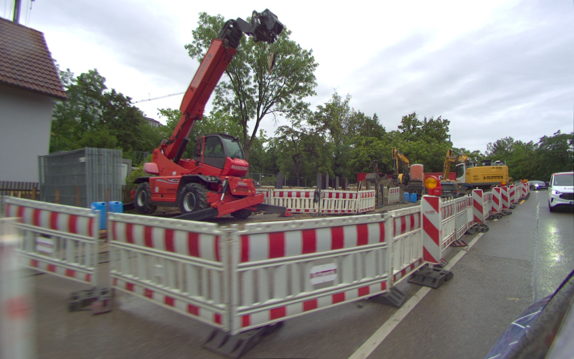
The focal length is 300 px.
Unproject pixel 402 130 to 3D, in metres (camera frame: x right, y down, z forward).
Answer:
(20.15, -7.37, 50.28)

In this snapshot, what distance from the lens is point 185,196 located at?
943cm

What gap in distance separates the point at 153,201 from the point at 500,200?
14024mm

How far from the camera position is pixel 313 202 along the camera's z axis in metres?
13.7

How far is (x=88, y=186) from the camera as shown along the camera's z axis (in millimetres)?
7621

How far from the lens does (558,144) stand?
173 ft

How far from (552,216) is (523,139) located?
78891 millimetres

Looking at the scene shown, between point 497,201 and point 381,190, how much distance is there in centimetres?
780

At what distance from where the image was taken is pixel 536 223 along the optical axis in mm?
10407

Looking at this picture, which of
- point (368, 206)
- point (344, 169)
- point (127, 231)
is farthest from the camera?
point (344, 169)

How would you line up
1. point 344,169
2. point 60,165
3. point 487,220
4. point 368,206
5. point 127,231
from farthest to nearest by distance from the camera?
1. point 344,169
2. point 368,206
3. point 487,220
4. point 60,165
5. point 127,231

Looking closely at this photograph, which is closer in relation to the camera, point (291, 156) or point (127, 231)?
point (127, 231)

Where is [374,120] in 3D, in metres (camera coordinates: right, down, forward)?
(14.23, -8.38, 46.27)

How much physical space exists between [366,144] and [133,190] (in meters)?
38.6

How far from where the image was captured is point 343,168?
1381 inches

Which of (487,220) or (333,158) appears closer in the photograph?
(487,220)

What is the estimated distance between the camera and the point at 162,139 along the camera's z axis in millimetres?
12416

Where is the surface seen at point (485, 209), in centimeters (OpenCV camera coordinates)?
(744, 118, 1091)

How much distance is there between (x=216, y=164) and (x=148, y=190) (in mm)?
2705

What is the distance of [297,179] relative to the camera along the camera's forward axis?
1314 inches

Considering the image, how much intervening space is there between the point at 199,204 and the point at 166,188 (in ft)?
6.44

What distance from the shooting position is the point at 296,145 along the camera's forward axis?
33713mm

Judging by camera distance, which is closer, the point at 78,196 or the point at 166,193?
the point at 78,196
